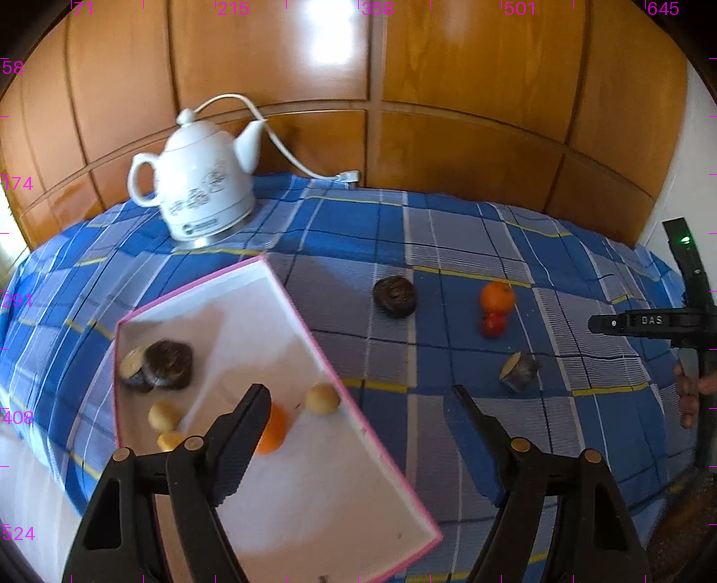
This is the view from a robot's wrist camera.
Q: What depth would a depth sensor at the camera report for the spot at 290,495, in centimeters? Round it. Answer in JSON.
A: {"answer_cm": 16}
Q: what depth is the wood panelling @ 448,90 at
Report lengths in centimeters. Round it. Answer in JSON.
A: {"answer_cm": 33}
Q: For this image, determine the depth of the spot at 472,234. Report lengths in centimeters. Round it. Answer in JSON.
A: {"answer_cm": 38}
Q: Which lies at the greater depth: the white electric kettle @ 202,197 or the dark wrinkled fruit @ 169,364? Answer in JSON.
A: {"answer": "white electric kettle"}
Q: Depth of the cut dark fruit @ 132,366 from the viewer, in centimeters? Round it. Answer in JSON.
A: {"answer_cm": 18}
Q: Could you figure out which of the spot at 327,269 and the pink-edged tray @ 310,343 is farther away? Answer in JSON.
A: {"answer": "spot at 327,269"}
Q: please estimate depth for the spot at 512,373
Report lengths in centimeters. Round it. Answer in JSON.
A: {"answer_cm": 20}
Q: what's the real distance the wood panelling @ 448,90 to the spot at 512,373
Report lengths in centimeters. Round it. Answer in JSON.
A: {"answer_cm": 44}
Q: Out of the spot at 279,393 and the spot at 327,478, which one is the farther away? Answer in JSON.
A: {"answer": "spot at 279,393"}
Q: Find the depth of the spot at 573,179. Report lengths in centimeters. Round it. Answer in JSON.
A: {"answer_cm": 39}
